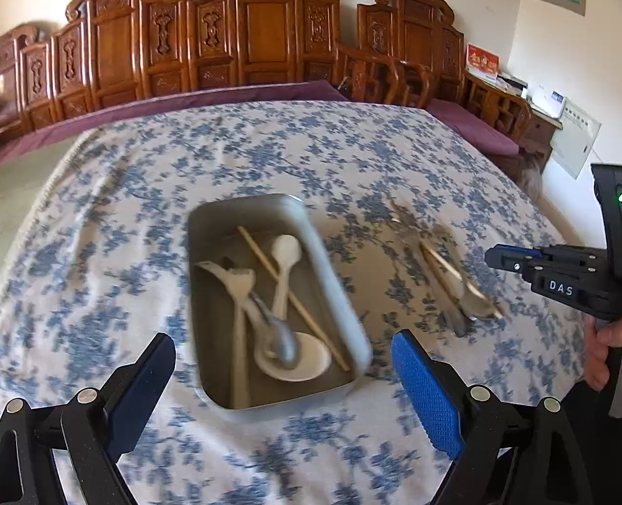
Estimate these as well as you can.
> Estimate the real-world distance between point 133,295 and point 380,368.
25.4 centimeters
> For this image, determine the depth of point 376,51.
119.2 centimeters
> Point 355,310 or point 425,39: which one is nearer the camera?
Point 355,310
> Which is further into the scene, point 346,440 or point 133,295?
Point 133,295
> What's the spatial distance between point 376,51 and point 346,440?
156.3 centimeters
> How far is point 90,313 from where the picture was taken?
23.2 centimeters
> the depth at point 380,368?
24.2 centimeters
